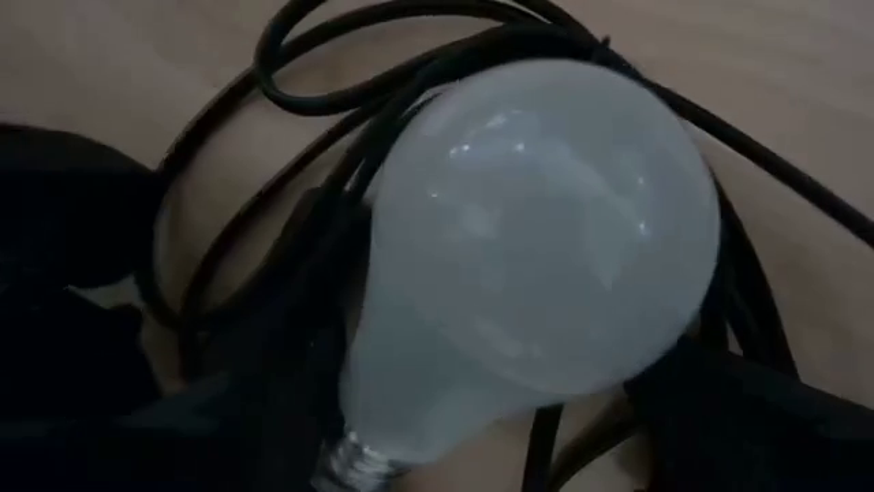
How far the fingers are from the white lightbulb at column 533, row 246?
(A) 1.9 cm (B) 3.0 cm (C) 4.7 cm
(C) 4.7 cm
